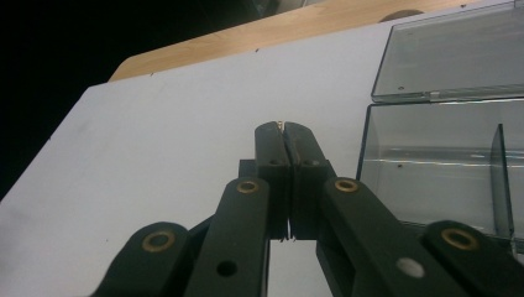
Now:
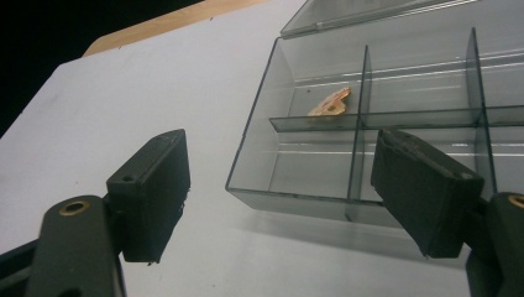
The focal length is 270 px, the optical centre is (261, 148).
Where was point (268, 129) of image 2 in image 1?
hidden
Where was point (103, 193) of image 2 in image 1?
hidden
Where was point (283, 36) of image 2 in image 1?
[377, 102]
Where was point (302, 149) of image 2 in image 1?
hidden
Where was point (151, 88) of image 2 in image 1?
[189, 130]
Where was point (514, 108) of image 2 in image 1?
out of view
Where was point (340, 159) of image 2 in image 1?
hidden
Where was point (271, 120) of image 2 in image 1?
hidden
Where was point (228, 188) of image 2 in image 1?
out of view
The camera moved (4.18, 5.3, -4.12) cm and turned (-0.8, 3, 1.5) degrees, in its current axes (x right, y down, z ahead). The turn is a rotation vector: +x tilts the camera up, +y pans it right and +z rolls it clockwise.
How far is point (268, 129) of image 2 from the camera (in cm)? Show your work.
Same point in image 1: hidden, so can't triangulate
Depth ≈ 18.7 cm
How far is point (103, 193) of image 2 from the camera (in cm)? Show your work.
Same point in image 1: hidden, so can't triangulate
Depth ≈ 26.7 cm
